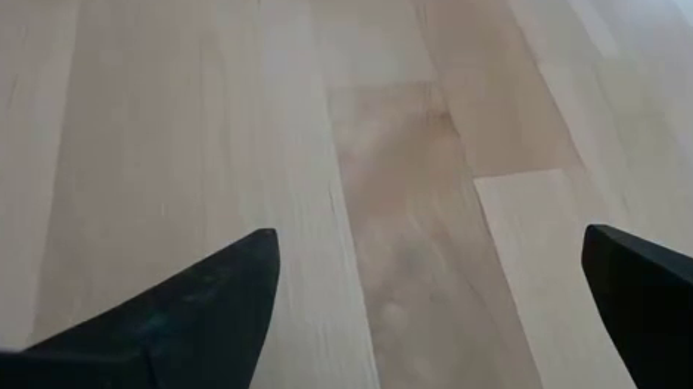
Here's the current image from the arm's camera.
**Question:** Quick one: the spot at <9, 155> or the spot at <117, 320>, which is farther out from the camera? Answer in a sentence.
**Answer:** Of the spot at <117, 320> and the spot at <9, 155>, the camera is farther from the spot at <9, 155>.

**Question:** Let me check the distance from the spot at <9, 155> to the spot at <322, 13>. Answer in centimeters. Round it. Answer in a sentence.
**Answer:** The estimated distance from the spot at <322, 13> to the spot at <9, 155> is 13 centimetres.

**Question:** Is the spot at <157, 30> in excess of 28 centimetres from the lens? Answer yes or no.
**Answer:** no

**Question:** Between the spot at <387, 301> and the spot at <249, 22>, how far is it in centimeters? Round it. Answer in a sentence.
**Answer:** A straight line from the spot at <249, 22> to the spot at <387, 301> would be 13 centimetres long.

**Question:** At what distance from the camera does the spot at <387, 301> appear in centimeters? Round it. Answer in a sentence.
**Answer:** From where the picture was taken, the spot at <387, 301> is about 15 centimetres away.

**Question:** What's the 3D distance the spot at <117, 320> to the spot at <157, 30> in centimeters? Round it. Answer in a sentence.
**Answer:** The spot at <117, 320> and the spot at <157, 30> sit about 16 centimetres from each other.

